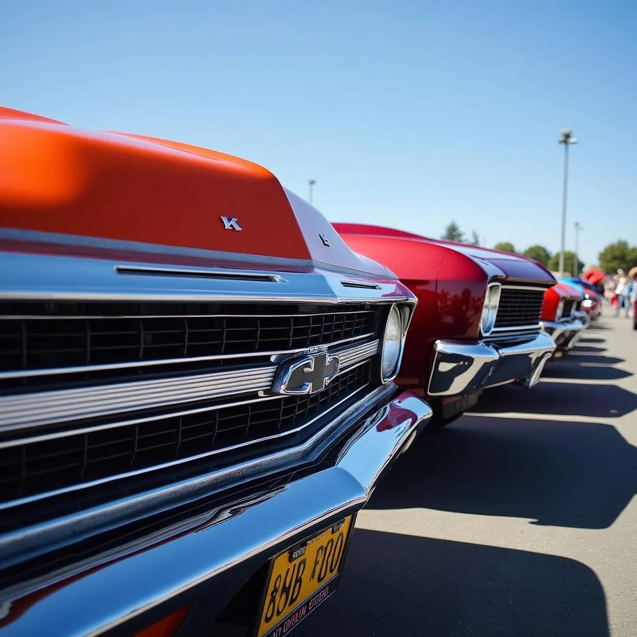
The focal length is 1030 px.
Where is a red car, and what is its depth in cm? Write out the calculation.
Position in the image: (461, 315)
Opposite edges: (345, 223), (527, 385)
Apparent span = sqrt((527 - 345)^2 + (385 - 223)^2) = 244 px
True span ≈ 110.0 cm
Distance from the camera = focal length * true span / apparent span = 1030 * 110.0 / 244 = 464.3 cm
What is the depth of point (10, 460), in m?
2.541
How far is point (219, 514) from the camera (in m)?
2.737
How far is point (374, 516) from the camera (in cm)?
425.7
